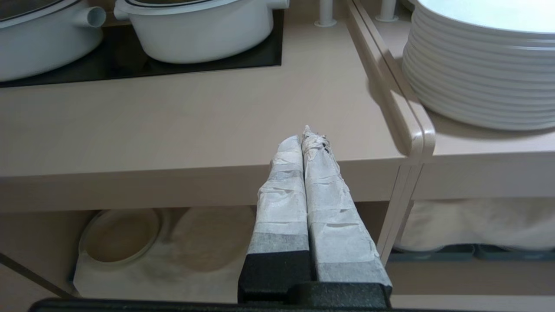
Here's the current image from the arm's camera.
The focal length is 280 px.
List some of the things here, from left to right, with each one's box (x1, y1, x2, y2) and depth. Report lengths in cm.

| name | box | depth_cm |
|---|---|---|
| white ceramic pot | [0, 0, 106, 81] | 56.9 |
| black flat tray | [0, 10, 284, 88] | 65.0 |
| white plate | [78, 209, 160, 265] | 77.5 |
| white ceramic pot | [114, 0, 289, 63] | 52.2 |
| gray plastic tray | [388, 244, 474, 262] | 66.5 |
| white cloth | [395, 198, 555, 251] | 56.7 |
| gray plastic tray | [475, 245, 555, 261] | 66.4 |

